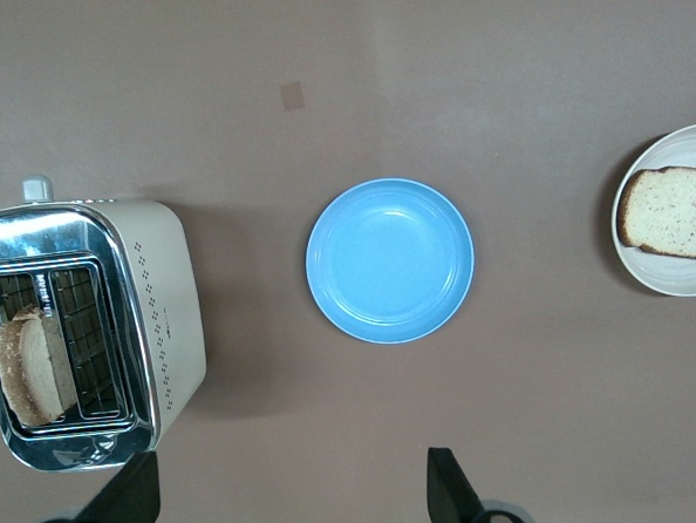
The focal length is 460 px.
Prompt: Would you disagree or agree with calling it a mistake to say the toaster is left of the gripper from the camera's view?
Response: Disagree.

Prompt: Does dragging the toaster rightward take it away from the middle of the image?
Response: No.

